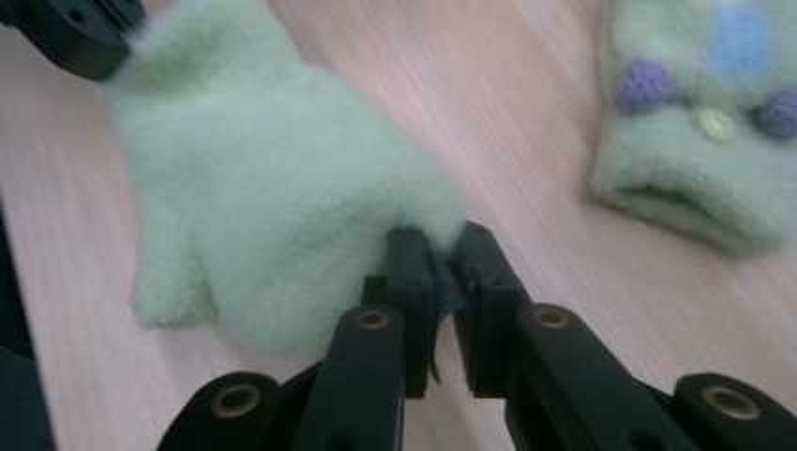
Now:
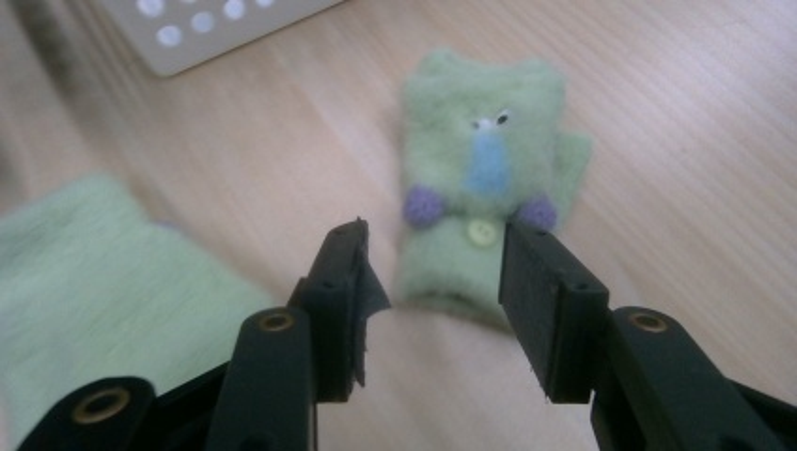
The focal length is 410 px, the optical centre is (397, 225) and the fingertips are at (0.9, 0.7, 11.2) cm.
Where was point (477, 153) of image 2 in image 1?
[724, 26]
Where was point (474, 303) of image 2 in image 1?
[705, 204]
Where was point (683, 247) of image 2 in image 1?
out of view
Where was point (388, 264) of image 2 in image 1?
[579, 156]
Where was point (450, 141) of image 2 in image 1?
[684, 12]
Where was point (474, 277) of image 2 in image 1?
[712, 171]
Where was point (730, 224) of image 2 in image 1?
out of view
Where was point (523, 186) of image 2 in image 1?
[787, 70]
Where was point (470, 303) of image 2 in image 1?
[698, 205]
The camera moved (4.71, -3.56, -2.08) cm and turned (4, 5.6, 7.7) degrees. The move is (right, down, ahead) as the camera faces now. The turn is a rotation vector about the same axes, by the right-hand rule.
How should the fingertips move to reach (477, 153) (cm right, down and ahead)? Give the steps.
Match in image 1: (724, 26)
Lens distortion: small
Without the rotation = (724, 26) rotated by (-4, -5.6, -7.7) degrees = (630, 37)
Shift in x = 630 - 477 = 153 px
Pixels from centre = 630 - 397 = 233 px
Depth = (focal length · move right - pixels from centre · move ahead) / shift = (410 · 4.71 - 233 · (-2.08)) / 153 = (1931.1 - (-484.64)) / 153 = 2415.74 / 153 = 15.8 cm
Right of the camera = (x - centre x) · depth / focal length = (477 - 397) · 15.8 / 410 = 3.1 cm
Down from the camera = (y - centre y) · depth / focal length = (153 - 225) · 15.8 / 410 = -2.8 cm
Offset = (right, down, depth) - fingertips = (3.1, -2.8, 15.8) - (0.9, 0.7, 11.2) = (2.2, -3.5, 4.6) cm
Between the fingers? no
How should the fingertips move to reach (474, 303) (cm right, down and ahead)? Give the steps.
Match in image 1: (705, 204)
Lens distortion: small
Without the rotation = (705, 204) rotated by (-4, -5.6, -7.7) degrees = (642, 197)
Shift in x = 642 - 474 = 168 px
Pixels from centre = 642 - 397 = 245 px
Depth = (focal length · move right - pixels from centre · move ahead) / shift = (410 · 4.71 - 245 · (-2.08)) / 168 = (1931.1 - (-509.6)) / 168 = 2440.7 / 168 = 14.5 cm
Right of the camera = (x - centre x) · depth / focal length = (474 - 397) · 14.5 / 410 = 2.7 cm
Down from the camera = (y - centre y) · depth / focal length = (303 - 225) · 14.5 / 410 = 2.8 cm
Offset = (right, down, depth) - fingertips = (2.7, 2.8, 14.5) - (0.9, 0.7, 11.2) = (1.8, 2.1, 3.3) cm
Between the fingers? no
